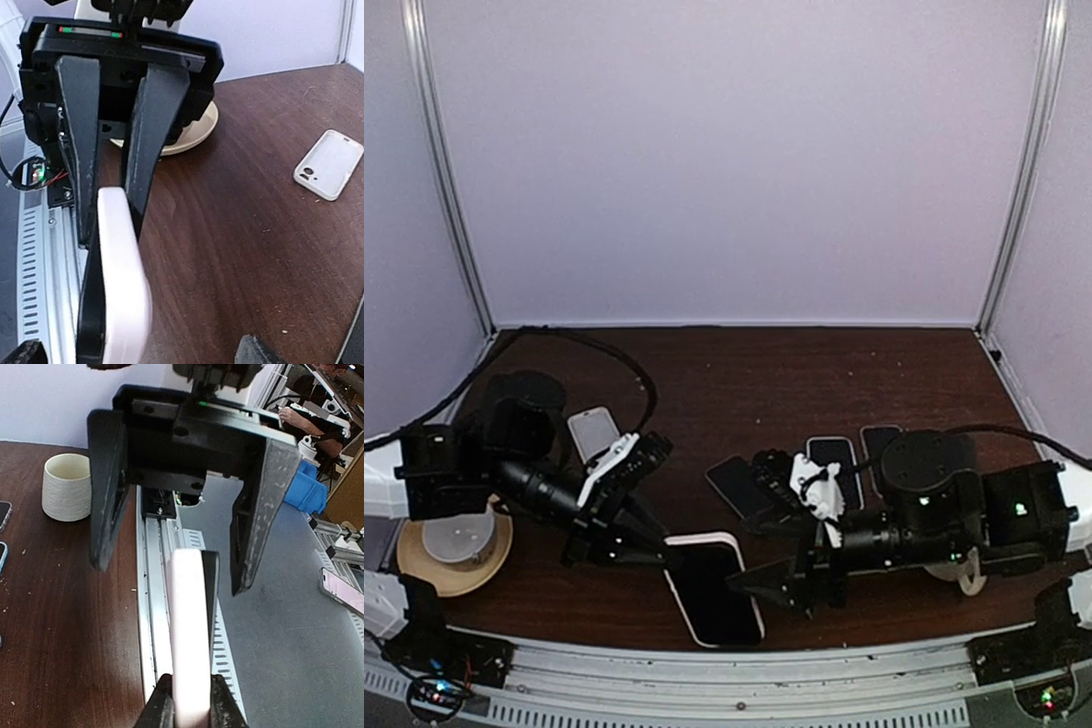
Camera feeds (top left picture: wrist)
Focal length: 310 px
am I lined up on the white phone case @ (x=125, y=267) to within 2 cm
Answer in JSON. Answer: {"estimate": false}
